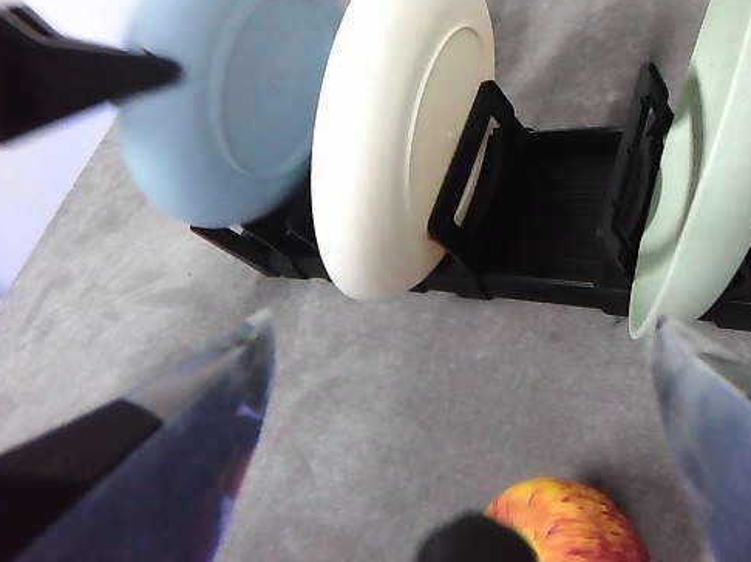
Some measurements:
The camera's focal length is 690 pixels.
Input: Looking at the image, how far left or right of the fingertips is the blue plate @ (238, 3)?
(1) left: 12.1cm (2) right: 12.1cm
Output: (1) left: 12.1cm
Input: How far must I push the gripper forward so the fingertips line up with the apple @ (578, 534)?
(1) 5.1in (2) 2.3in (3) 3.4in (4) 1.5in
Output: (3) 3.4in
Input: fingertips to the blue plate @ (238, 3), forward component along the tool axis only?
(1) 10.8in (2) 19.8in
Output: (1) 10.8in
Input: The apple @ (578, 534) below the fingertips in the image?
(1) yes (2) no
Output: (1) yes
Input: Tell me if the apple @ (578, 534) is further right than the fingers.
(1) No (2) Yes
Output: (2) Yes
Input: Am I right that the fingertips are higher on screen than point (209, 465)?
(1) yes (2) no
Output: (1) yes
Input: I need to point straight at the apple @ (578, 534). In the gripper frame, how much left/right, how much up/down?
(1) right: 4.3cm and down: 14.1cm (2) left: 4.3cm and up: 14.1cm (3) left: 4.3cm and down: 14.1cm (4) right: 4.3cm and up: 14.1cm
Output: (1) right: 4.3cm and down: 14.1cm
